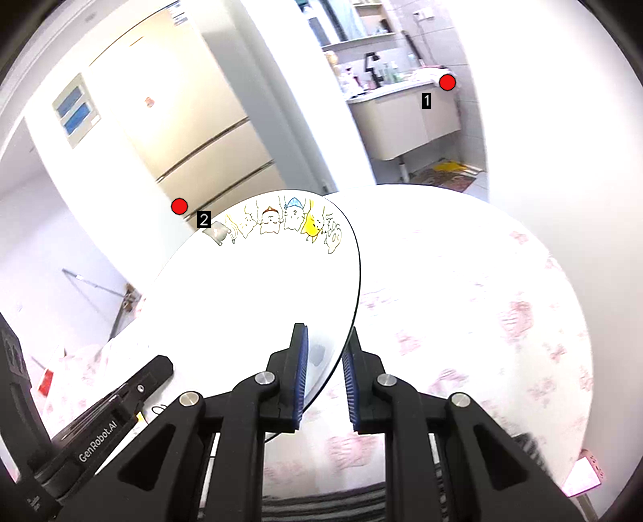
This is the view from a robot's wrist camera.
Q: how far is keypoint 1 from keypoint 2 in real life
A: ~177.9 centimetres
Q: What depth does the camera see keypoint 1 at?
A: ~111.3 centimetres
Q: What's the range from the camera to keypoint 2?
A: ~103.5 centimetres
